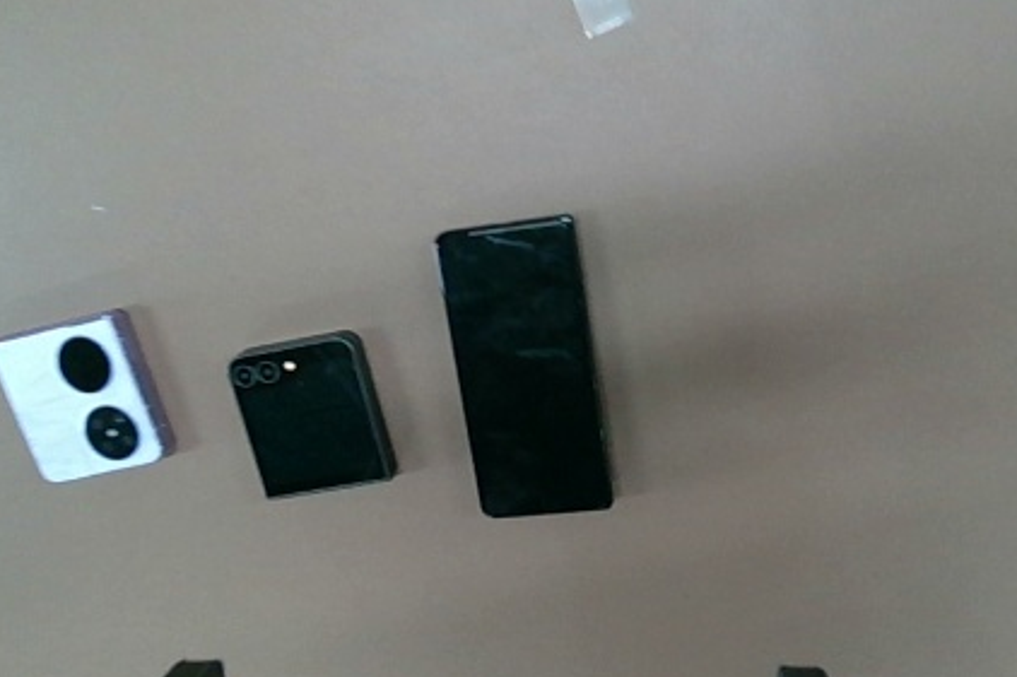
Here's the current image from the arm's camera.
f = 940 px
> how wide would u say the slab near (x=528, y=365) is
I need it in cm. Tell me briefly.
From the image, the width of the slab near (x=528, y=365) is estimated at 7.0 cm.
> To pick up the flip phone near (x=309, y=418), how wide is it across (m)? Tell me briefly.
The width of the flip phone near (x=309, y=418) is 0.074 m.
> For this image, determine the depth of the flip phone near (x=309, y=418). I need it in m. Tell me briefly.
The z-distance from the camera to the flip phone near (x=309, y=418) is 0.493 m.
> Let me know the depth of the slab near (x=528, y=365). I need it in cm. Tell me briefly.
Seen from the camera, the slab near (x=528, y=365) lies at a depth of 47.1 cm.
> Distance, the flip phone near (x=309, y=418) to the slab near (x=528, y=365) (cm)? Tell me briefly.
The distance of the flip phone near (x=309, y=418) from the slab near (x=528, y=365) is about 12.2 cm.
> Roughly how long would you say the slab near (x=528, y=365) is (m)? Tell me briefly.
The longest side of the slab near (x=528, y=365) is approximately 0.153 m.
